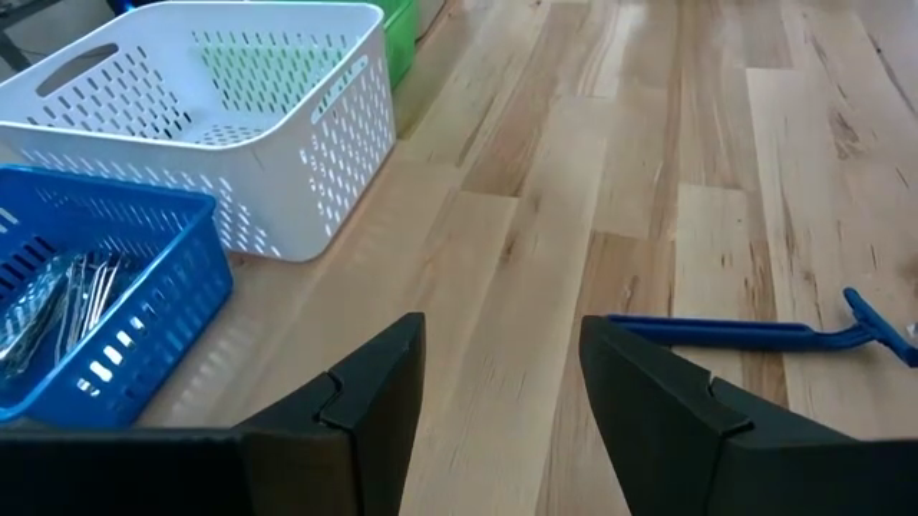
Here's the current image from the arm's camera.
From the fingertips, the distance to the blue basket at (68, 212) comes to 289 mm.
